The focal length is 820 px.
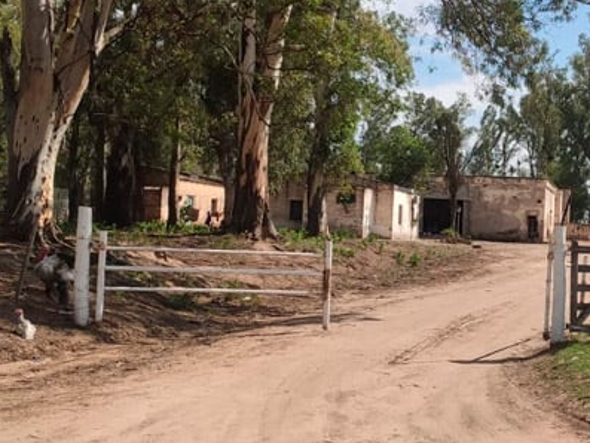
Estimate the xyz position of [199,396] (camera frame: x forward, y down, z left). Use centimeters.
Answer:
(867, 181, 96)

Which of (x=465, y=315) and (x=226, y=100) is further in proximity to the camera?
(x=226, y=100)

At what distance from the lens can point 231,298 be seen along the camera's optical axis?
1731 cm

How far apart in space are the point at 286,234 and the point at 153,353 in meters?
16.8

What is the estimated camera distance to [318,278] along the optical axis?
2118 centimetres

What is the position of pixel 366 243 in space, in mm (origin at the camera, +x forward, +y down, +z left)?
(28952, 768, -2549)

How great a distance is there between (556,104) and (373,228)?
30.4m

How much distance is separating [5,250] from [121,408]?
873cm

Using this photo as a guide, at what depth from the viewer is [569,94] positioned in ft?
230

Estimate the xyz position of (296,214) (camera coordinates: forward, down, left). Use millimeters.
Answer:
(47549, -383, -145)

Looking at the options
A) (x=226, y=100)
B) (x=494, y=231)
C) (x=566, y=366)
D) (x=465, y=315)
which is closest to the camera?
(x=566, y=366)

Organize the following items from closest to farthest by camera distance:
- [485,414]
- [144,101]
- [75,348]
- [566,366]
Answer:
[485,414], [566,366], [75,348], [144,101]

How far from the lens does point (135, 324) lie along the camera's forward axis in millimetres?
13390

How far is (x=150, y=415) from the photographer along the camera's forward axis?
780cm

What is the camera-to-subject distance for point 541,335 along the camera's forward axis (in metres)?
12.8

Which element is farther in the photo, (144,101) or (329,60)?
(144,101)

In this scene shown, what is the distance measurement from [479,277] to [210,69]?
37.1 ft

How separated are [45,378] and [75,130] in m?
25.7

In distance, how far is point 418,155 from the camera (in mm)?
58519

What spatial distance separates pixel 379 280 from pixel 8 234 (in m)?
10.4

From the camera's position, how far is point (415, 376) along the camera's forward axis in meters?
9.72

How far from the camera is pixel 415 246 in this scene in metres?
34.1

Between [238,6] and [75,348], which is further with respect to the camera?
[238,6]
